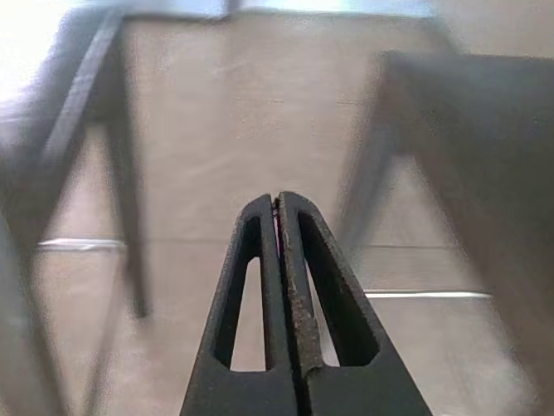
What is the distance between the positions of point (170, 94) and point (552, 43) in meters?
1.016

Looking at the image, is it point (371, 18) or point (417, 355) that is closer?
point (417, 355)

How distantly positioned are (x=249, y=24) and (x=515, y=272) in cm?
187.4

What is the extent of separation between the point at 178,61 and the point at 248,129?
0.454 meters

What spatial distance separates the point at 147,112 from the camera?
1529 mm

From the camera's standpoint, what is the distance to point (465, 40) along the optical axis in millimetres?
1722

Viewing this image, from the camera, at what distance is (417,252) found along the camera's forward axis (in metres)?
1.222

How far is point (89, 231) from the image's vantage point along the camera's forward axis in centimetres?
112.1

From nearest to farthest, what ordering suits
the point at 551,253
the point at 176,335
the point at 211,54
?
the point at 551,253 < the point at 176,335 < the point at 211,54

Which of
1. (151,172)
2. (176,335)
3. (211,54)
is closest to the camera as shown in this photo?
(176,335)

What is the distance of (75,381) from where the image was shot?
857 millimetres

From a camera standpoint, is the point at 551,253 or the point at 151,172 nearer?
the point at 551,253

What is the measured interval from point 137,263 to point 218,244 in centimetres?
30.2

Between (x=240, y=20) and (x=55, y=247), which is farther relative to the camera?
(x=240, y=20)

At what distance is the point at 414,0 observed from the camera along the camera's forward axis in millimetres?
2108

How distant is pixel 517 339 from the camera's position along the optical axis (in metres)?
0.319

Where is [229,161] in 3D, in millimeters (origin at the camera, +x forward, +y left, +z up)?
(1392, 126, 120)

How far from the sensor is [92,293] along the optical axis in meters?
0.998

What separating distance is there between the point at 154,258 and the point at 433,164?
2.577ft

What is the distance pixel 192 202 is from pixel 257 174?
7.87 inches

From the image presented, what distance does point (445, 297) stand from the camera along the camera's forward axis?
1.127 metres

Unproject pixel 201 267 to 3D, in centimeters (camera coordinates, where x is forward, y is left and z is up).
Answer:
(109.4, 15.6, -12.4)

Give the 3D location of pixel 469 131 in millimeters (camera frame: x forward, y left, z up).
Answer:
(464, -161, 64)
